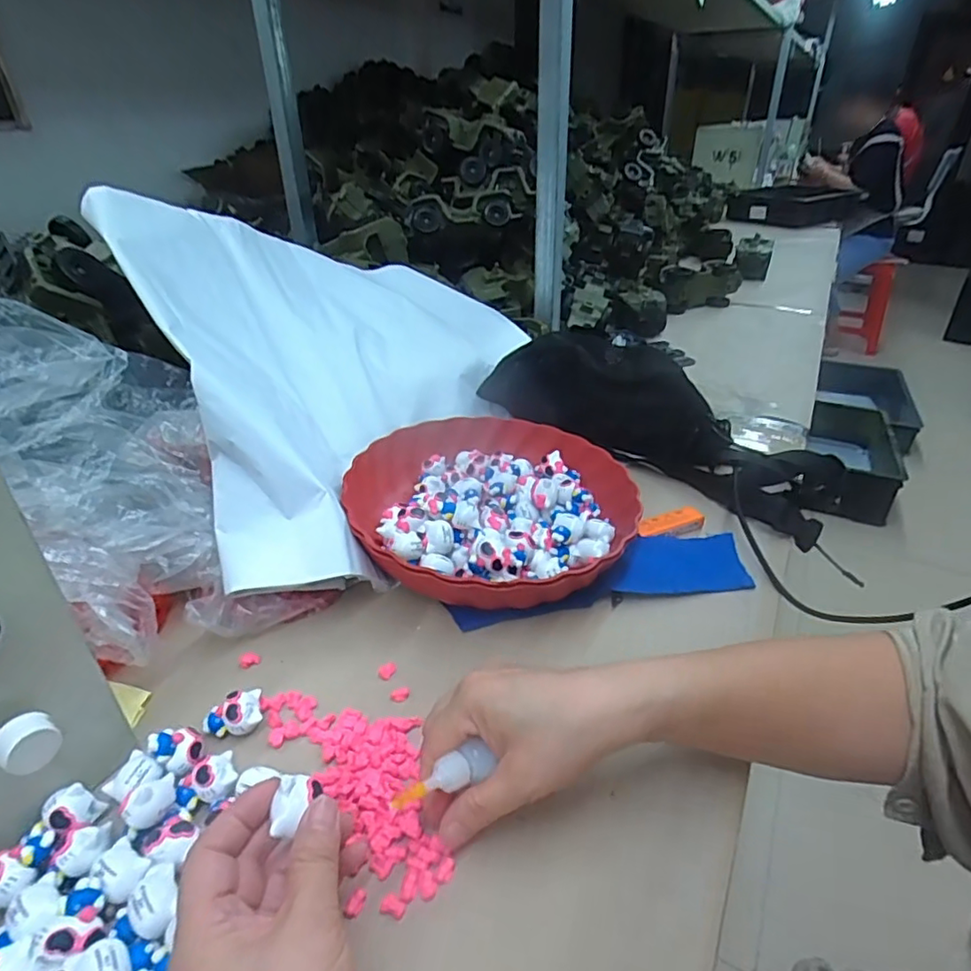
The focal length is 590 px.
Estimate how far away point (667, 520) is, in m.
0.520
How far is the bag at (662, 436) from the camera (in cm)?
61.9
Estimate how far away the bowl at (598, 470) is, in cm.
51.1
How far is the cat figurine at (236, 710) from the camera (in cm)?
36.4
